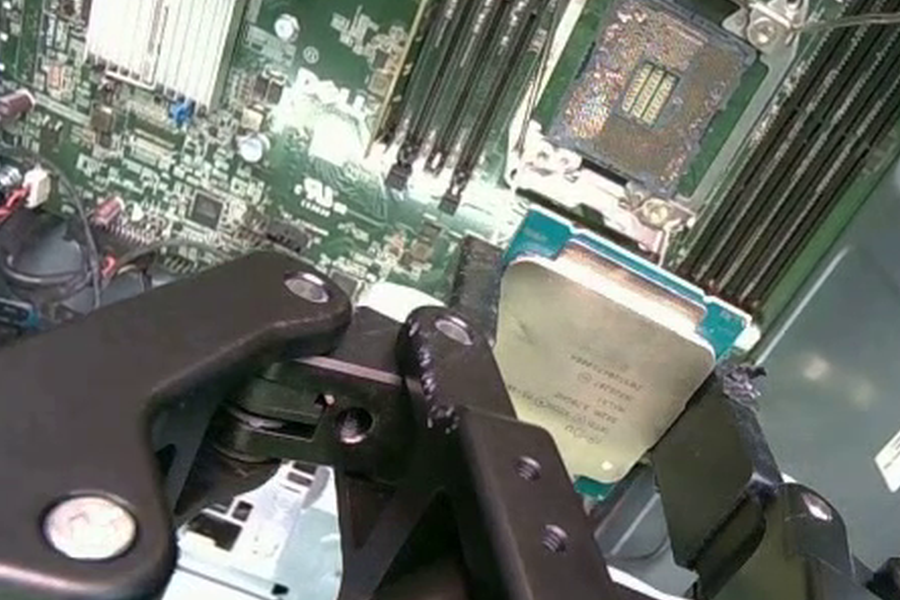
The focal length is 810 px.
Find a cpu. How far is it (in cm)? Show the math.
Position in the image: (601, 367)
Edges: (502, 276), (680, 413)
Apparent span = √((680 - 502)² + (413 - 276)²) = 225 px
Real span ≈ 4.2 cm
Distance from the camera = focal length · real span / apparent span = 810 · 4.2 / 225 = 15.1 cm
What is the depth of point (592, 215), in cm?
29.9
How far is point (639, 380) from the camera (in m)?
0.147
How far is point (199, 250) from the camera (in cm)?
32.0
